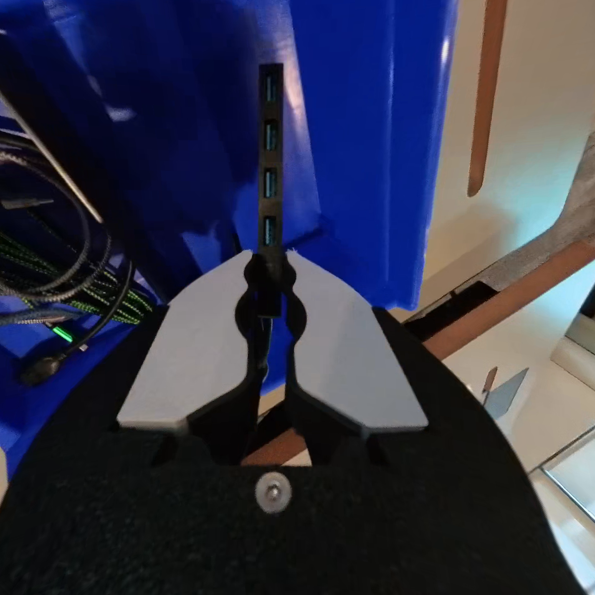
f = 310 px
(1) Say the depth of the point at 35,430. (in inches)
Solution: Maybe 7.8 in.
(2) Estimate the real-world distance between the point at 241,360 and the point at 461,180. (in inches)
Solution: About 13.3 in apart.
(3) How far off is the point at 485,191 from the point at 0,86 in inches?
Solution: It comes to 16.0 in.
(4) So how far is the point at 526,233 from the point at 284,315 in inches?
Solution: My estimate is 16.2 in.
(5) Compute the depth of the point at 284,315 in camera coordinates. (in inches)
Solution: Its depth is about 9.1 in.
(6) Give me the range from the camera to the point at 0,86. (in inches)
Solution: The camera is 3.3 in from the point at 0,86.
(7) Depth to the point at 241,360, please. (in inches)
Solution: Somewhere near 3.0 in.
